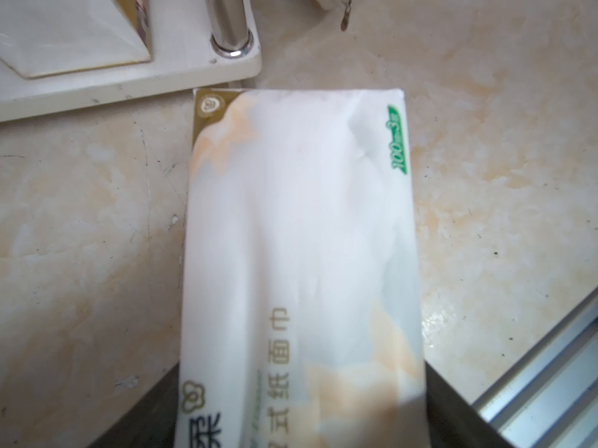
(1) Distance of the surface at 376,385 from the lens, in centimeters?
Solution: around 6.7 cm
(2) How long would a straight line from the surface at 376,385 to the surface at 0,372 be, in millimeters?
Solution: around 271 mm
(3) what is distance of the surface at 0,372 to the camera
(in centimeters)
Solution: around 18.4 cm
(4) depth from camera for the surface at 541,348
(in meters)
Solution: around 0.210 m
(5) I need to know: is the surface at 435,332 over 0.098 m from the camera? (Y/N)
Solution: Y
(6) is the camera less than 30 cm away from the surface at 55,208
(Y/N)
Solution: Y
